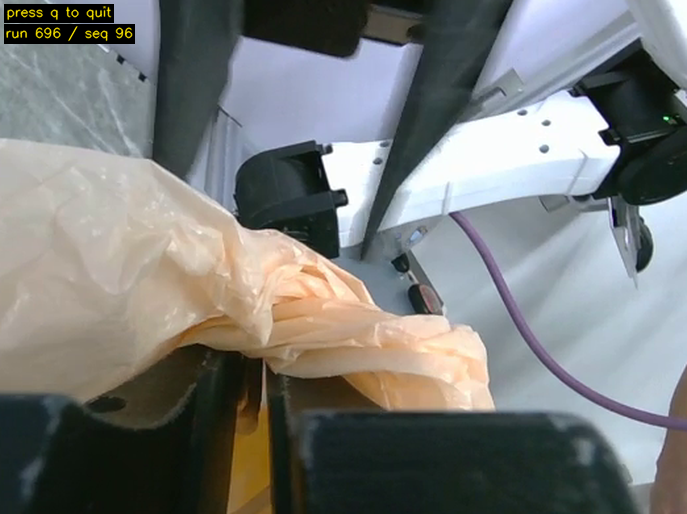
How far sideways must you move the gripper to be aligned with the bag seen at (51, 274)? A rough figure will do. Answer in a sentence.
To be in line with the bag seen at (51, 274), the fingertips should slide 4cm left.

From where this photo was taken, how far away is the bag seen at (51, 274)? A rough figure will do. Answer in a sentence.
The depth of the bag seen at (51, 274) is 11cm.

